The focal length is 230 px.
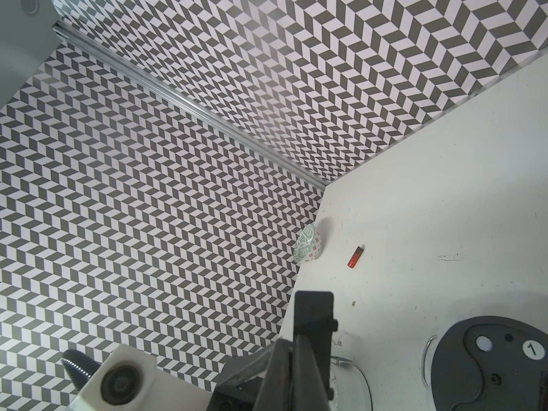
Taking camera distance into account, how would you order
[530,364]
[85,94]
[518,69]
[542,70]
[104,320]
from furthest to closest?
[85,94] > [104,320] > [518,69] > [542,70] > [530,364]

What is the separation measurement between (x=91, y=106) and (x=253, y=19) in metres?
0.536

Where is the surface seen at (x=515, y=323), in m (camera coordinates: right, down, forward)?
(0.201, 0.092, 0.183)

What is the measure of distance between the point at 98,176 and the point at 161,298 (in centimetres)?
35.8

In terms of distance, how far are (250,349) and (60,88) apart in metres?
0.885

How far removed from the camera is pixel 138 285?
61.6 cm

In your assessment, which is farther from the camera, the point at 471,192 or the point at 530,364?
the point at 471,192

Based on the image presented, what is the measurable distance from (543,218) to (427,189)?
0.546 feet

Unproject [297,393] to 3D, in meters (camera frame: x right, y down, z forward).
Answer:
(0.007, 0.049, 0.062)

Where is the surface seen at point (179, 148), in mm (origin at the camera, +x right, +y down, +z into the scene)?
(-297, -167, 738)

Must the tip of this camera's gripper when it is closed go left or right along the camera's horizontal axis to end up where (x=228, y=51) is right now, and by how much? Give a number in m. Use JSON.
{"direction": "left", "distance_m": 0.108}

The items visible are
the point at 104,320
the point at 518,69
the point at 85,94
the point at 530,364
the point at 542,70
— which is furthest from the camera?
the point at 85,94

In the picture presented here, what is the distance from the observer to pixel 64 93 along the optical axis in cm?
66.5

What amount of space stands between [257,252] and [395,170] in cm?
46.1

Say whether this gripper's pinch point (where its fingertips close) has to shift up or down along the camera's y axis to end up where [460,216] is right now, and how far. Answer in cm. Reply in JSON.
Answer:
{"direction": "up", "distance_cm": 3.9}

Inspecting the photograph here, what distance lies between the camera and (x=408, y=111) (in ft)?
1.656

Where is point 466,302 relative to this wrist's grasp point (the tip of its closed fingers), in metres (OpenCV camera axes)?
(0.228, 0.054, 0.174)

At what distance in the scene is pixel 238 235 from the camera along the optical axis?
2.445 feet

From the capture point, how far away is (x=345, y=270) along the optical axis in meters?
0.506

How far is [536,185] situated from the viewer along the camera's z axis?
25.7 centimetres

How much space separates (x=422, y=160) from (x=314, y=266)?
1.204 feet

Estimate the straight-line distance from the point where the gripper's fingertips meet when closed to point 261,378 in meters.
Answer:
0.088

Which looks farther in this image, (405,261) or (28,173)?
(28,173)

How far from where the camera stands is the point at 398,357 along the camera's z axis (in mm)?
310

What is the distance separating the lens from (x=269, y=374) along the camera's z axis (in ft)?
0.221

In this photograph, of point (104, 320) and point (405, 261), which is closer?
point (405, 261)

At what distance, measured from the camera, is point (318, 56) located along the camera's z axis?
479 mm
